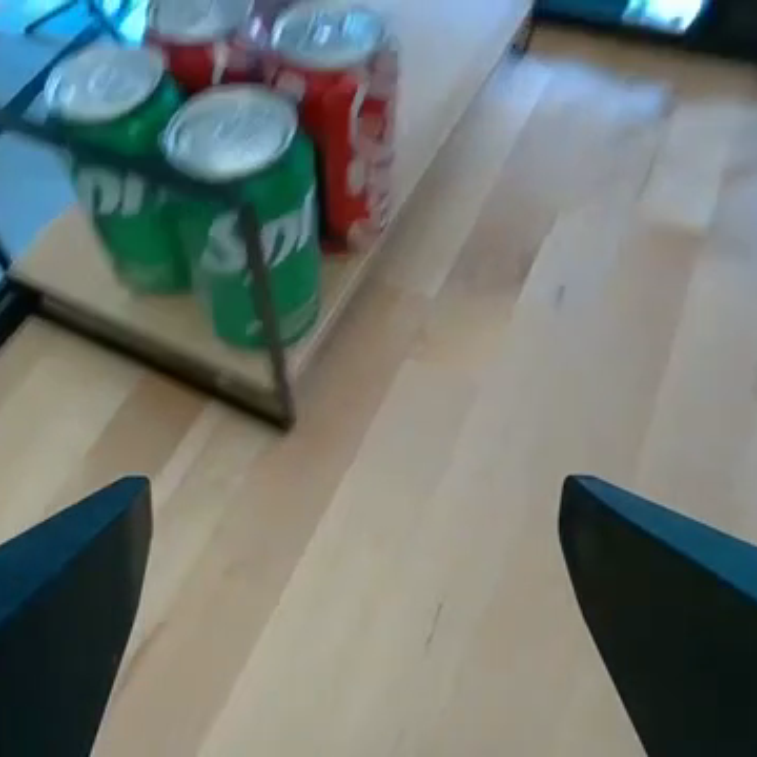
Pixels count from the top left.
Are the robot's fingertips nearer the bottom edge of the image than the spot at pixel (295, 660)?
No.
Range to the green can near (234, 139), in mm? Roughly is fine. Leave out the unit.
278
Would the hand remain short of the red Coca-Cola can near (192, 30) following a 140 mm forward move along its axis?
Yes.
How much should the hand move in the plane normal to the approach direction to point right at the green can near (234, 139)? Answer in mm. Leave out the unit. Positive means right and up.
(-32, 55)
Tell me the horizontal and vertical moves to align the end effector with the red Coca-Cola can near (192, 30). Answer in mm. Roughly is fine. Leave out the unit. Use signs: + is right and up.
(-56, 104)
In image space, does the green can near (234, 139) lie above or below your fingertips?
Above.
